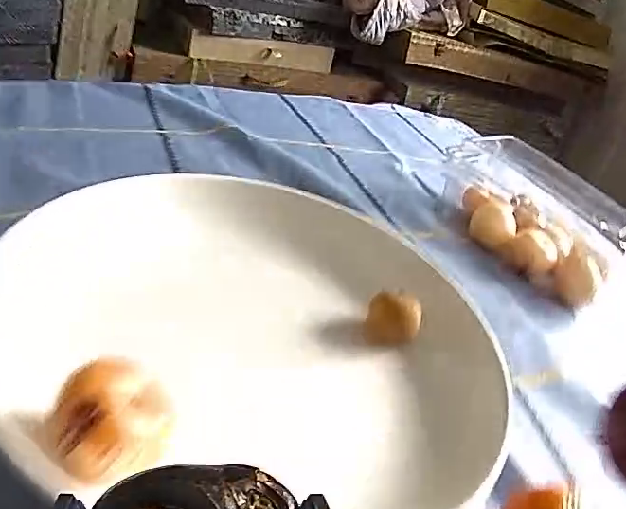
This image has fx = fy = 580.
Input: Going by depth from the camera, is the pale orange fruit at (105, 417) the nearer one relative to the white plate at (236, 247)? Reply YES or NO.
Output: YES
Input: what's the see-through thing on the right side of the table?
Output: clear plastic container
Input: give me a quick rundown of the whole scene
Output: A big white plate sits on a blue striped tablecloth with two roundish fruits on it, one larger and blurred. To the right is a clear plastic container of similar small round fruits, with a dark red item and an orange one partly in view at the edge. Wooden boxes or drawers are stacked in the background.
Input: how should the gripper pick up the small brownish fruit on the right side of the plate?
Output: Close gently around its sides with light force so it doesn't get bruised or roll away.
